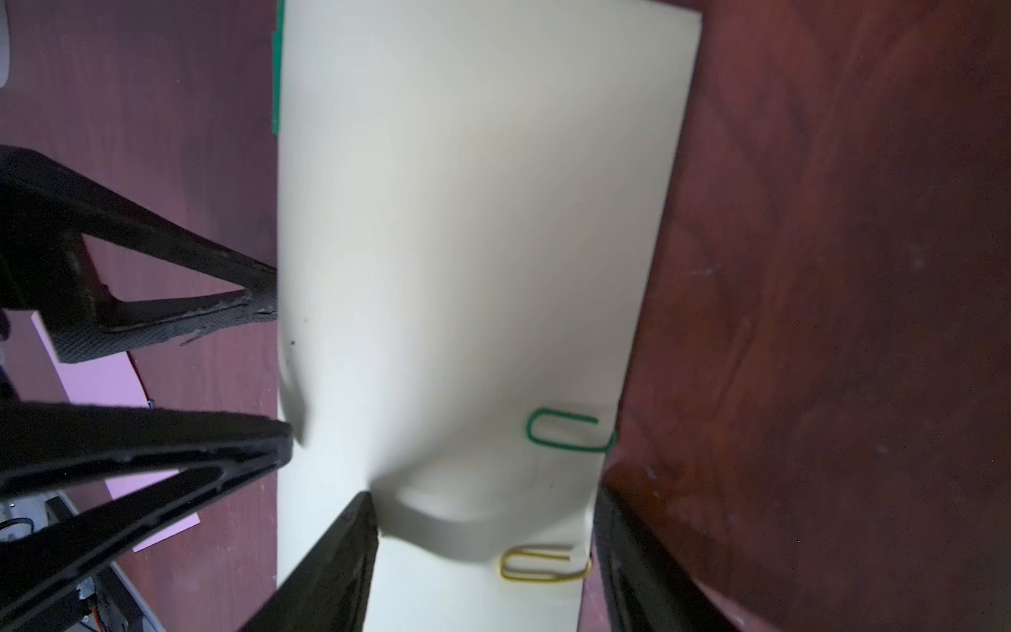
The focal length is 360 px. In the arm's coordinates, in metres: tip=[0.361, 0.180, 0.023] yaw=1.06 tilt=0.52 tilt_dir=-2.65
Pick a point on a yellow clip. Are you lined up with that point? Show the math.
Yellow clip: at (546, 564)
Spot straight below the gripper: (511, 478)
Error right in the image ≈ 0.013 m
Error up in the image ≈ -0.020 m
Image right, in the arm's axes = (cos(yaw), sin(yaw)) = (cos(1.06), sin(1.06)) = (0.489, 0.872)
Image up, in the arm's axes = (-sin(yaw), cos(yaw)) = (-0.872, 0.489)
Move = error right × image right + error up × image up = 0.013 × (0.489, 0.872) + (-0.020) × (-0.872, 0.489) = (0.024, 0.002) m
Target = tip + move = (0.361, 0.180) + (0.024, 0.002) = (0.385, 0.182) m
Distance to move = √(0.024² + 0.002²) = 0.024 m
Lined up (within 0.02 m)? 0.024 ≥ 0.02, so no
